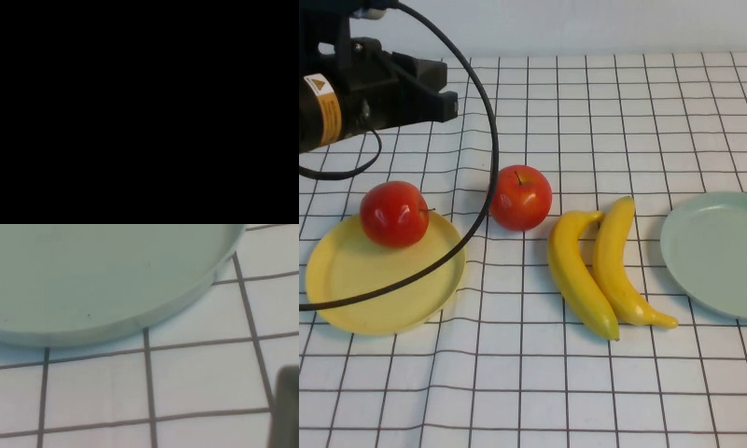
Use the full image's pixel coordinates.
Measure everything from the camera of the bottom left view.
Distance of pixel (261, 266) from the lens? Roughly 36.5 cm
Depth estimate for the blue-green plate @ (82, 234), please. Roughly 40.2 cm
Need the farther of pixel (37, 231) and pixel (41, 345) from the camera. Pixel (37, 231)
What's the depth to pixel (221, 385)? Roughly 31.3 cm
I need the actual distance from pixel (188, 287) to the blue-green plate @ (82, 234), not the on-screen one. Roughly 9.6 cm
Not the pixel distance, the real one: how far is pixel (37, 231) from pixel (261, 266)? Roughly 13.8 cm
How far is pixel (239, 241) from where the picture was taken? Roughly 35.7 cm
